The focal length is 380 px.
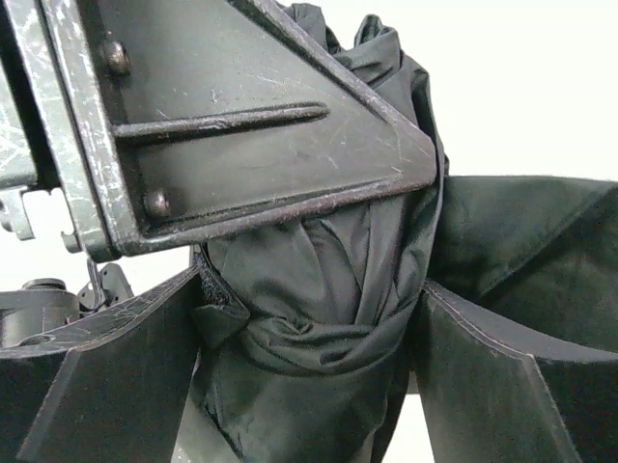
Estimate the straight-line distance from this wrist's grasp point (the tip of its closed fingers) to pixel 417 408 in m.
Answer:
0.20

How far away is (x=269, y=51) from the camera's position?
0.08 metres

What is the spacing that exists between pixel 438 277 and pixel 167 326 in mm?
87

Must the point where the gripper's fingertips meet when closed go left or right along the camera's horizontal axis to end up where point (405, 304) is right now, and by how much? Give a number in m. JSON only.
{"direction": "right", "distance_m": 0.030}

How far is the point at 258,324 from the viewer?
10.3 cm

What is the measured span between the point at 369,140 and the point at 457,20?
34.8 centimetres

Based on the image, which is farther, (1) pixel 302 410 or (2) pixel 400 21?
(2) pixel 400 21

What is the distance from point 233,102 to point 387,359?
78 millimetres

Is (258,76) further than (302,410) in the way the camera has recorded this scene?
No

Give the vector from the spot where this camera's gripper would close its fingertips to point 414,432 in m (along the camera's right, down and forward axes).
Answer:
(0.082, 0.135, 0.136)

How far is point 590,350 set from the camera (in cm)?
7.2

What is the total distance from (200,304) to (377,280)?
70 millimetres

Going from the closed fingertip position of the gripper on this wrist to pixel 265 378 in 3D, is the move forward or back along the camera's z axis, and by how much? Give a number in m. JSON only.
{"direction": "back", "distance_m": 0.042}

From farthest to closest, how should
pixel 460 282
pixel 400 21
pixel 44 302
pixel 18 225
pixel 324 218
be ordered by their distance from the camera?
pixel 400 21 → pixel 44 302 → pixel 460 282 → pixel 324 218 → pixel 18 225

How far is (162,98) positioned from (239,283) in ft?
0.16

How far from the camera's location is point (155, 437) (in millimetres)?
102

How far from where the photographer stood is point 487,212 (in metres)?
0.11

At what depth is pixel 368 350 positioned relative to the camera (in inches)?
3.97

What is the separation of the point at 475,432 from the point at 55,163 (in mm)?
103

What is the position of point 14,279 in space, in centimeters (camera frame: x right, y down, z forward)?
(-41.7, 6.8, 52.7)

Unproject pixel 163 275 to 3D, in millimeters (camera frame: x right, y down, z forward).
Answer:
(-164, 50, 421)

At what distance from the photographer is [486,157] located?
1.044ft

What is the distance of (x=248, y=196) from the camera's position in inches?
3.38

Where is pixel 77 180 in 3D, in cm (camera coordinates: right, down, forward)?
(-4.0, -0.9, 6.4)

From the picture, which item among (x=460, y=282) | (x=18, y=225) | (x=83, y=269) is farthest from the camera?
(x=83, y=269)

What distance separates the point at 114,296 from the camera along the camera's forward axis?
0.43 meters

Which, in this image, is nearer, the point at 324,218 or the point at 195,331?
the point at 324,218
